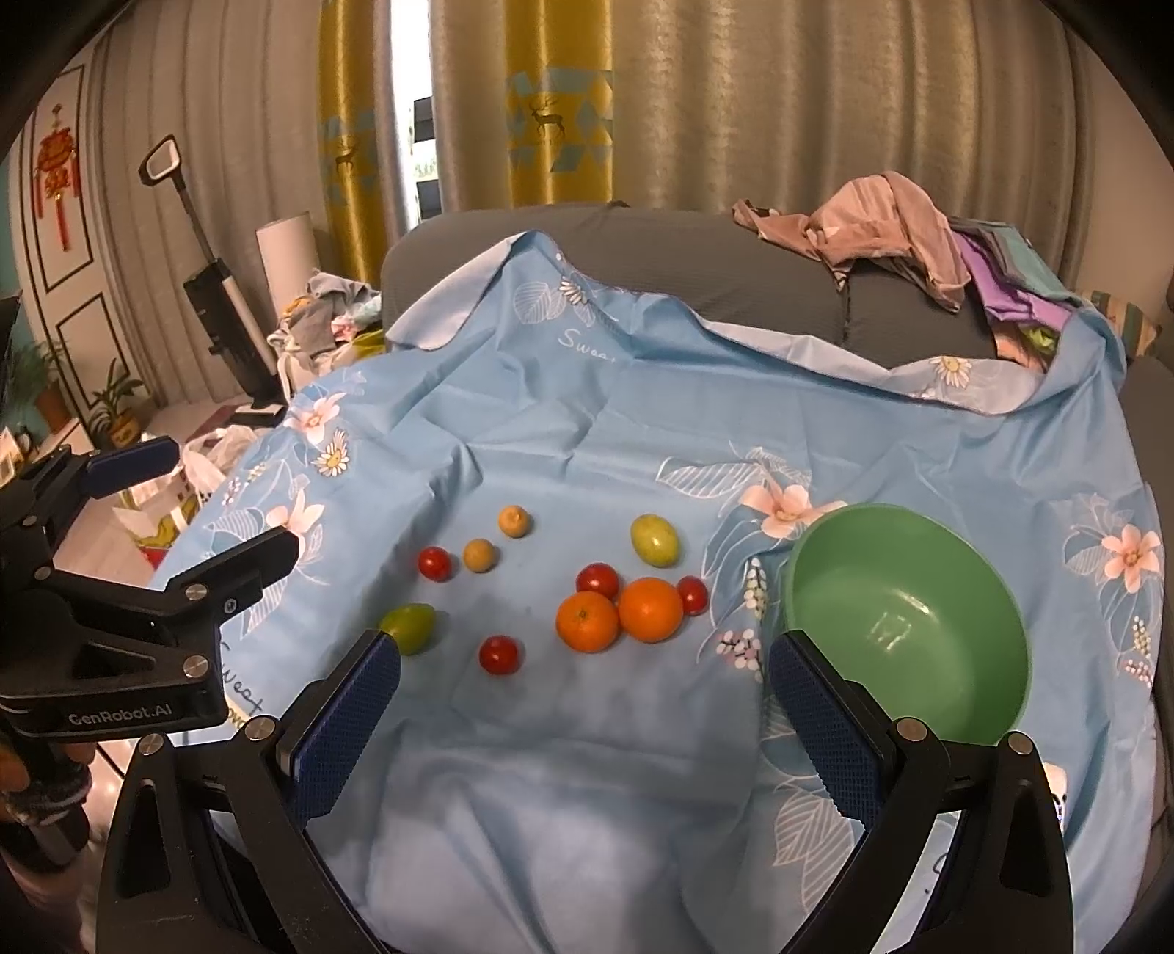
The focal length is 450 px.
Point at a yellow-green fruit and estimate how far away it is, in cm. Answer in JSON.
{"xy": [654, 538], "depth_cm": 34.9}
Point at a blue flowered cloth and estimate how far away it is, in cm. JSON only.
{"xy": [633, 796], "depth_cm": 20.6}
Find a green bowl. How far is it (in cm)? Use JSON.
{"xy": [894, 597], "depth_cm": 30.8}
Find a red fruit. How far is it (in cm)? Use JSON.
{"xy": [596, 577], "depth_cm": 32.7}
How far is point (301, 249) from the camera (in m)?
0.881
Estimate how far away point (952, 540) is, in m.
0.271
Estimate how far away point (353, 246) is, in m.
0.997
